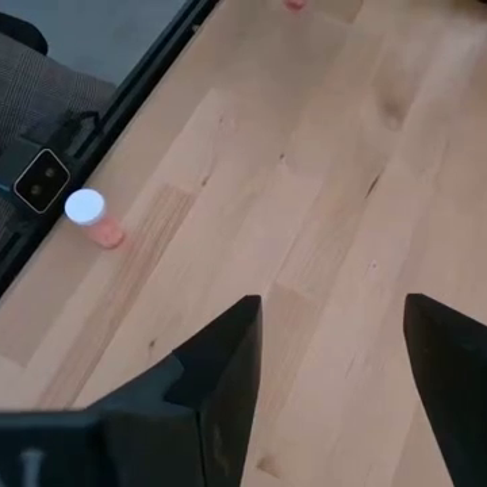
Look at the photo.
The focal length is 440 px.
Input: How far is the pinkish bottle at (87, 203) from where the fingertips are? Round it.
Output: 0.27 metres
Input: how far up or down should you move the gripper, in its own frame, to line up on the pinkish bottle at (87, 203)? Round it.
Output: down: 0.03 metres
